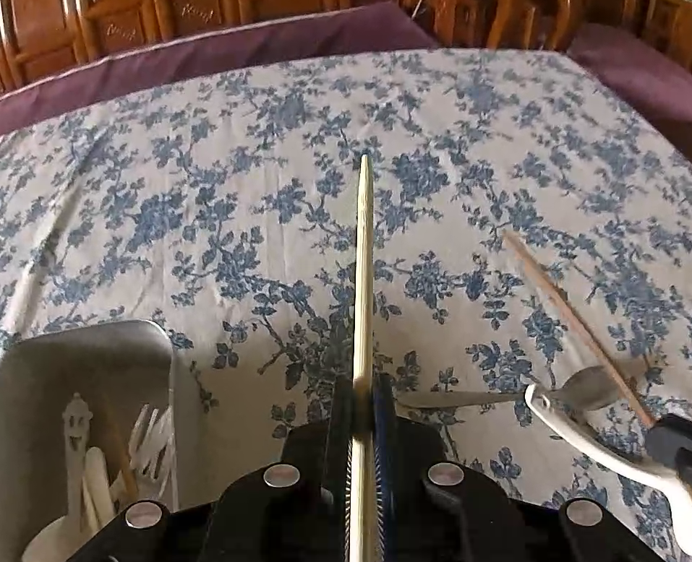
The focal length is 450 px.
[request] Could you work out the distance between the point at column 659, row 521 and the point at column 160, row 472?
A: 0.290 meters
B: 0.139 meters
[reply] A: 0.290 meters
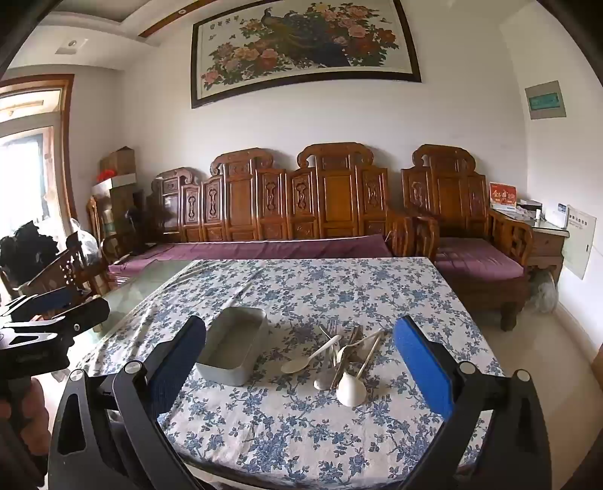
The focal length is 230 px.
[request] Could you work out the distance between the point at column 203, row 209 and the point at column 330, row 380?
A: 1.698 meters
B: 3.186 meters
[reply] A: 1.698 meters
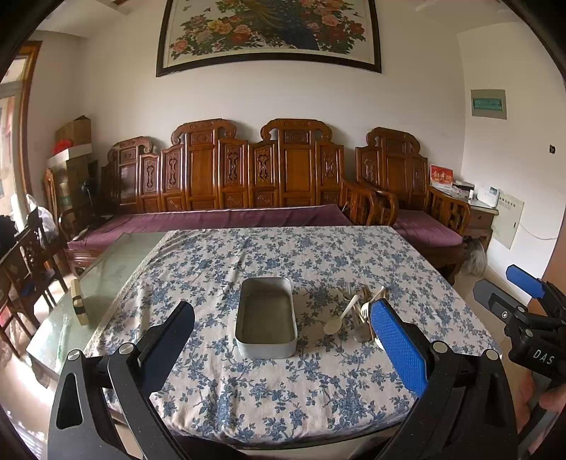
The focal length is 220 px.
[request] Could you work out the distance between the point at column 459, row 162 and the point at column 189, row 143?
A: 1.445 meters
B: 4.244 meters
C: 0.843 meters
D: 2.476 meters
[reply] D: 2.476 meters
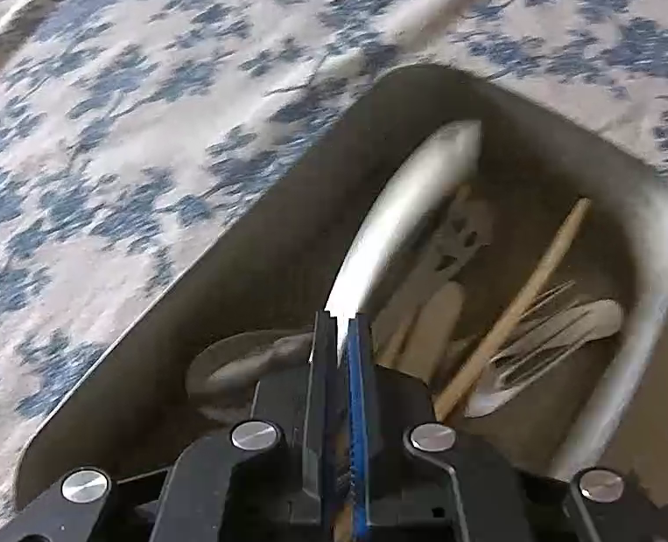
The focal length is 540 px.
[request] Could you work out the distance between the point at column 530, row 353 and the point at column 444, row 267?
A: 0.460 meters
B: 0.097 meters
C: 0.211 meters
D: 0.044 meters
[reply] D: 0.044 meters
